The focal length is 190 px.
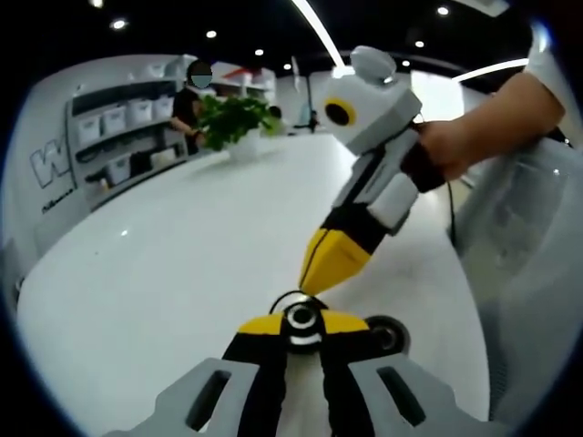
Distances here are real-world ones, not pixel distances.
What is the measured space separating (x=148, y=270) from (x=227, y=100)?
2.280 ft

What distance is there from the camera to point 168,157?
1916 millimetres

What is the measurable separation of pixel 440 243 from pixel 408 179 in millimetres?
165

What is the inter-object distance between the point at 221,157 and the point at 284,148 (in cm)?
35.2

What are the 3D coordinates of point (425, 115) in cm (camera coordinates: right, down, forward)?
(323.9, -276.5, 356.4)

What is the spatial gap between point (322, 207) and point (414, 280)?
7.36 inches

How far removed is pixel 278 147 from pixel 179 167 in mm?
589

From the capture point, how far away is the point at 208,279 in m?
0.184

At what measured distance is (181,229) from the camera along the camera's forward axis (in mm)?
283

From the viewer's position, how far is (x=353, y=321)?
9.1 cm

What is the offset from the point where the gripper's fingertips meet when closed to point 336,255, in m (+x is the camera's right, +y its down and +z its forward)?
(0.019, -0.040, -0.004)

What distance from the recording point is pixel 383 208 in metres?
0.102

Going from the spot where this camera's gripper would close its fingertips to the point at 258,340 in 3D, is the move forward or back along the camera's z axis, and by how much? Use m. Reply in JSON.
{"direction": "back", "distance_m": 0.041}

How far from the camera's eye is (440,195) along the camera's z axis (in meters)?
0.330

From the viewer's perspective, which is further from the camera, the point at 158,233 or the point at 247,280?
the point at 158,233

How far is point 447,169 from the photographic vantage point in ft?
0.443

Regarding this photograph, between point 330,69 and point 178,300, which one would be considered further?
point 330,69

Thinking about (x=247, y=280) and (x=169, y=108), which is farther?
(x=169, y=108)

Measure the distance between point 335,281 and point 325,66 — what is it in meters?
5.660

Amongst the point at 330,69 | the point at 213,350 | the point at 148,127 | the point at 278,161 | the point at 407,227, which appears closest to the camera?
the point at 213,350

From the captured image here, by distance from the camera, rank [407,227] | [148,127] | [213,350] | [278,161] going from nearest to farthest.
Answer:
[213,350], [407,227], [278,161], [148,127]

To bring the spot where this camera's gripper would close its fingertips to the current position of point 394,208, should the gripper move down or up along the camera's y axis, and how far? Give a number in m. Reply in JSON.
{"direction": "up", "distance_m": 0.067}

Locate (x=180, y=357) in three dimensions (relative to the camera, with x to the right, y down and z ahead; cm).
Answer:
(-9.3, 10.5, 10.5)

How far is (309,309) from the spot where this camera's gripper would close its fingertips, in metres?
0.012

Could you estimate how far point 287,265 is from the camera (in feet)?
0.653

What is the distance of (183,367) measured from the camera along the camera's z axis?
0.098 meters

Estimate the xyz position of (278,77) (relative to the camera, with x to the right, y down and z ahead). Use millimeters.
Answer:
(-533, -3916, 4107)
